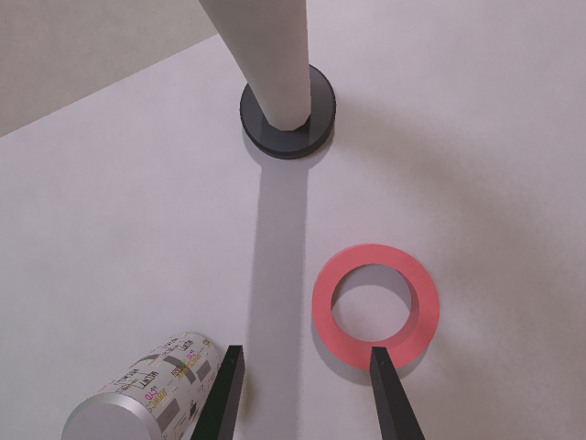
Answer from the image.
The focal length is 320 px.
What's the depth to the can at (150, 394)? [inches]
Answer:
approx. 8.0 in
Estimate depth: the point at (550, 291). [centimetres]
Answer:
approx. 28.7 cm
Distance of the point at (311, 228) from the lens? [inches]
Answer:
approx. 12.0 in
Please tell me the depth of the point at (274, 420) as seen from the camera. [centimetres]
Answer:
approx. 30.3 cm
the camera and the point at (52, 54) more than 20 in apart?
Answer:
yes
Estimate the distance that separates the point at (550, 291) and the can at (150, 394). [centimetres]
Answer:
approx. 33.9 cm
